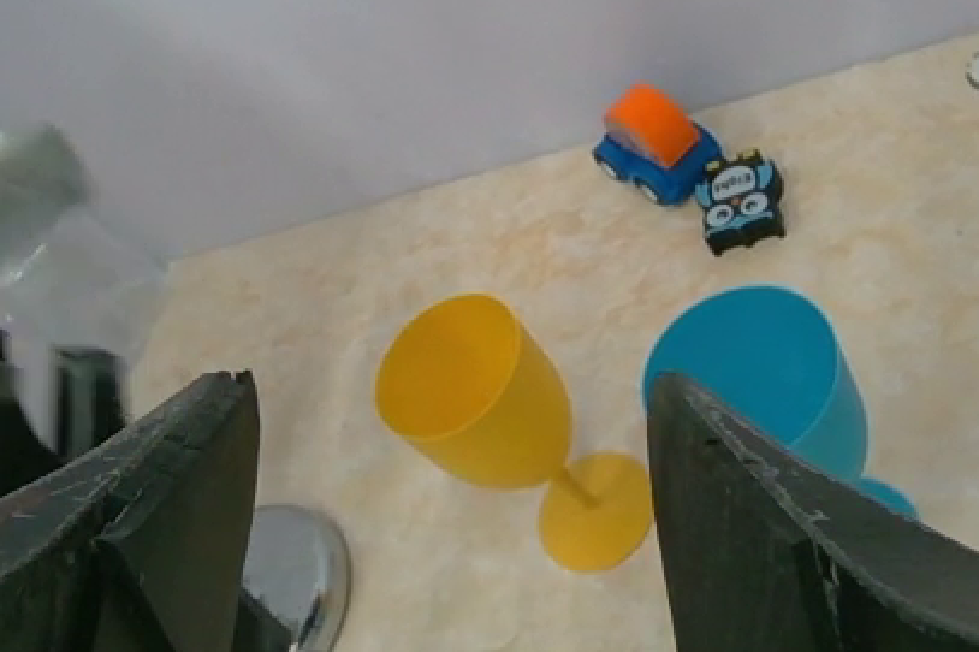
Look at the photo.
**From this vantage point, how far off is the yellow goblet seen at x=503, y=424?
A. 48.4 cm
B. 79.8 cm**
A

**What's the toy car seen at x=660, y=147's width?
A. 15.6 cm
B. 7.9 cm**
B

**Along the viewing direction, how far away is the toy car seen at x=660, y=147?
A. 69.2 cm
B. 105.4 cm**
A

